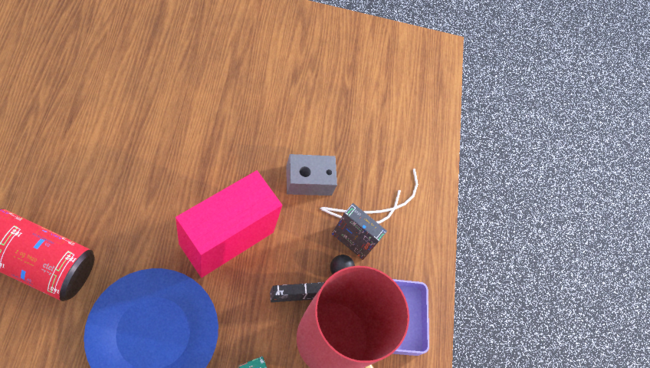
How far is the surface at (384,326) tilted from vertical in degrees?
Roughly 1 deg.

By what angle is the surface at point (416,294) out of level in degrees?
Roughly 1 deg.

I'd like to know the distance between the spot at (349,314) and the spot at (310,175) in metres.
Roughly 0.191 m.

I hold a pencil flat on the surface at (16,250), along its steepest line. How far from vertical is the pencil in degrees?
Roughly 75 deg.

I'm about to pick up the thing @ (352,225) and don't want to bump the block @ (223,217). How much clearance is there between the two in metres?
Roughly 0.080 m.

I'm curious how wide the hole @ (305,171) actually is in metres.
Roughly 0.016 m.

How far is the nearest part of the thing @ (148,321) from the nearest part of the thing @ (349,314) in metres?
Roughly 0.097 m.

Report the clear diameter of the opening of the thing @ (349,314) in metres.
Roughly 0.096 m.

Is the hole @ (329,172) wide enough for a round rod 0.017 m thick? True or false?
False.

